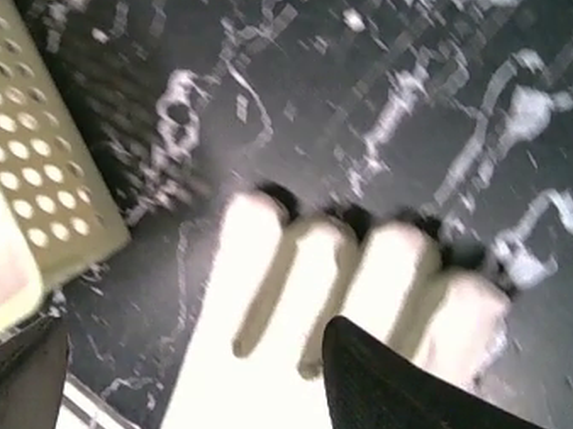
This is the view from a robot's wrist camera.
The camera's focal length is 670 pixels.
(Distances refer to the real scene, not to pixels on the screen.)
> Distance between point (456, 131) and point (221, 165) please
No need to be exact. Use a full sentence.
The Euclidean distance from point (456, 131) to point (221, 165) measures 11 centimeters.
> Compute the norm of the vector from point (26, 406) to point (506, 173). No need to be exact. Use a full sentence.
The vector from point (26, 406) to point (506, 173) has a length of 22 centimeters.
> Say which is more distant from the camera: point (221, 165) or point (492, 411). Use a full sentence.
In terms of distance to the camera, between point (221, 165) and point (492, 411) the larger belongs to point (221, 165).
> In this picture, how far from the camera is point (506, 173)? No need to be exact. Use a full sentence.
The depth of point (506, 173) is 28 centimeters.
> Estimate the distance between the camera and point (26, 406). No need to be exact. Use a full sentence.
Point (26, 406) appears at a camera distance of 11 centimeters.
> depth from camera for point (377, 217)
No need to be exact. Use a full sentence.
In camera coordinates, point (377, 217) has a depth of 30 centimeters.
